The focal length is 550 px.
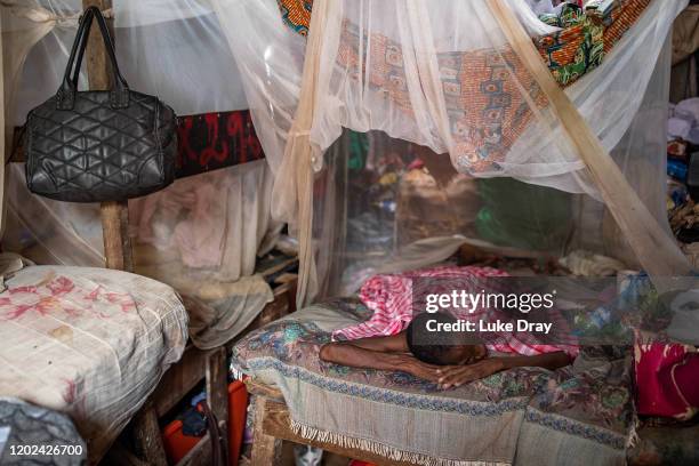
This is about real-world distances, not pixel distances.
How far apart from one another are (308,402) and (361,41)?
1416mm

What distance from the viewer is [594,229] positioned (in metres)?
4.16

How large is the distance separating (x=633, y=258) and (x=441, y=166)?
5.16 ft

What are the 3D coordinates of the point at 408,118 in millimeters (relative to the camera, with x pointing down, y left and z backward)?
(-426, -218, -2031)

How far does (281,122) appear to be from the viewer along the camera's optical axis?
2.23 m

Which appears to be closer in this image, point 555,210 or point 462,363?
point 462,363

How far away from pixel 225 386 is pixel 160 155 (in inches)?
61.1

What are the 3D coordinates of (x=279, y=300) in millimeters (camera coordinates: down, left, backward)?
(415, 429, -3342)

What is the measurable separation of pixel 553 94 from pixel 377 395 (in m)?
1.28

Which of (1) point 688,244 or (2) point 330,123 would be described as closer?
(2) point 330,123

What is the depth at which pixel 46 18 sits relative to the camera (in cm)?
204

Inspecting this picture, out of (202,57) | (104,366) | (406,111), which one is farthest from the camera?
(202,57)

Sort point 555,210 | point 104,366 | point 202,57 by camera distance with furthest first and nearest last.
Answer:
point 555,210, point 202,57, point 104,366

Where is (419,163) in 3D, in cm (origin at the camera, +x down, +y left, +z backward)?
(-57, -58, -455)

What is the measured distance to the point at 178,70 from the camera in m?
2.50

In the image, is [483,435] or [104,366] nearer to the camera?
[104,366]

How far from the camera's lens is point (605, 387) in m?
2.01

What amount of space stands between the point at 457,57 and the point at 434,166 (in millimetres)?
2619

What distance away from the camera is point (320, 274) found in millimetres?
3559

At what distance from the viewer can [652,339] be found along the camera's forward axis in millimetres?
2082

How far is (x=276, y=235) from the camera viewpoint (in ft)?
12.4

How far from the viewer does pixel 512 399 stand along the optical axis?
204 cm

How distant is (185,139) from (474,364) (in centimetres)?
156
